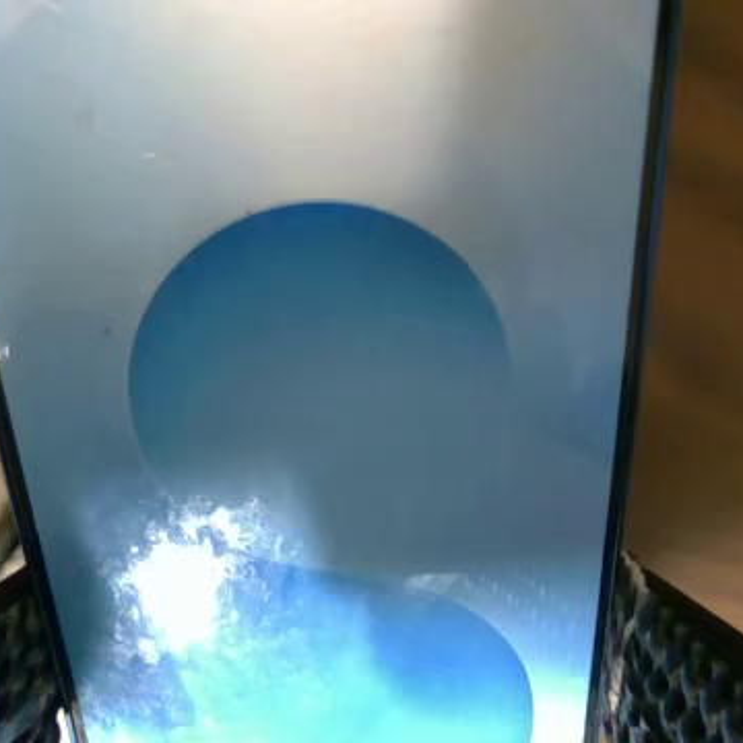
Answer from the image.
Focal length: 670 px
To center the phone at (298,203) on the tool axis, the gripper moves 0.1 in left and 2.3 in up.
